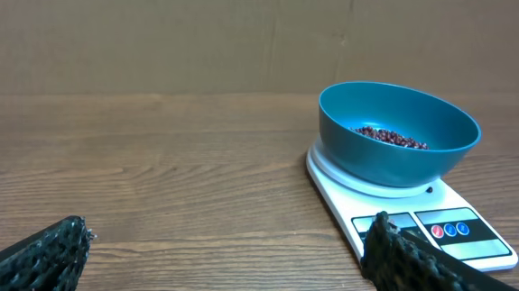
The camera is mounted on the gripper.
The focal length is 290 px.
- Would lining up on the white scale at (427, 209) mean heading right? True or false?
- true
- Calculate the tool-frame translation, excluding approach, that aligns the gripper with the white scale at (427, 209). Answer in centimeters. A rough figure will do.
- Move 21 cm right and 14 cm down.
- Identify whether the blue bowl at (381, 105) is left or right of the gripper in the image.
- My answer: right.
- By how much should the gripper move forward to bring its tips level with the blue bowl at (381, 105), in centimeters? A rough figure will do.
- Around 31 cm to go.
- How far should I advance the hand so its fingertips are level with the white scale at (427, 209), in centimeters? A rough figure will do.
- Roughly 17 cm.
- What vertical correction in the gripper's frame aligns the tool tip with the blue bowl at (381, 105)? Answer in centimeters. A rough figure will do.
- Shift 8 cm down.
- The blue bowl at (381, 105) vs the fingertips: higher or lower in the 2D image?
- In the 2D image, the blue bowl at (381, 105) appears higher than the fingertips.
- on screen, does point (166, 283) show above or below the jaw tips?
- Point (166, 283) appears below the jaw tips in the shot.
